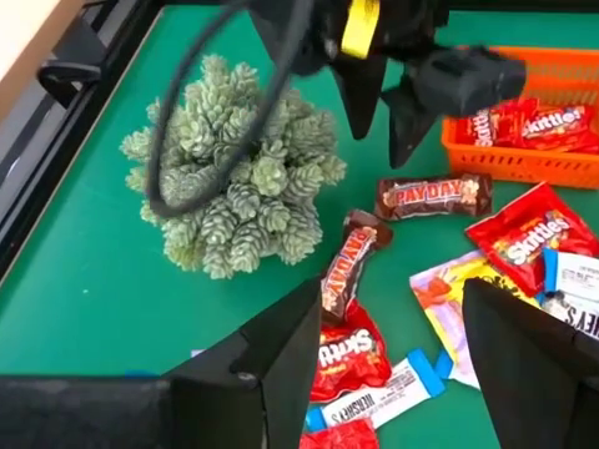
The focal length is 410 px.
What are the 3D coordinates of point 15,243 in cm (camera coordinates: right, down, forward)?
(-26.6, 1.8, 40.8)

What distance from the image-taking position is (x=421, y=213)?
32.7cm

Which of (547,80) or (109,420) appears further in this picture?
(547,80)

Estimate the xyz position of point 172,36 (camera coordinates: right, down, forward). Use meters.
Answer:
(-0.154, -0.231, 0.514)

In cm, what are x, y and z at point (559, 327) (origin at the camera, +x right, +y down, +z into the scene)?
(4.8, 1.9, 7.0)

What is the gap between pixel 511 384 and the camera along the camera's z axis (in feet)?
0.244

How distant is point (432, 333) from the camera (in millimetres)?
292

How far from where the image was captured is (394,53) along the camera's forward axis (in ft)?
0.774

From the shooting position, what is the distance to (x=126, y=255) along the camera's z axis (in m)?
0.381

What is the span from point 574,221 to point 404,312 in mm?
154

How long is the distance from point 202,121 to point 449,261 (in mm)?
210

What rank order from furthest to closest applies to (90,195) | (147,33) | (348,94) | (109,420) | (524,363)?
(147,33)
(90,195)
(348,94)
(524,363)
(109,420)

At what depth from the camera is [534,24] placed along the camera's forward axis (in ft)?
1.338

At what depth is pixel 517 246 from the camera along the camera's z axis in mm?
297

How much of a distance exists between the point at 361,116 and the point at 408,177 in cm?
6.6

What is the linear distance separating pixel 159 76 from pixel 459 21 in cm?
34.6

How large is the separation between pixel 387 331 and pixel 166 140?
204 millimetres

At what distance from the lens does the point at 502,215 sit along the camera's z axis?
31.7 cm

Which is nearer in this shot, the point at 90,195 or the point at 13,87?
the point at 90,195

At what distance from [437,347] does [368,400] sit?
63 mm

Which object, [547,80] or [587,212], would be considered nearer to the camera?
[587,212]

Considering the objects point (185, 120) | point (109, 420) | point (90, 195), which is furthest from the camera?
point (90, 195)

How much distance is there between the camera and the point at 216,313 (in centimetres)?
33.6
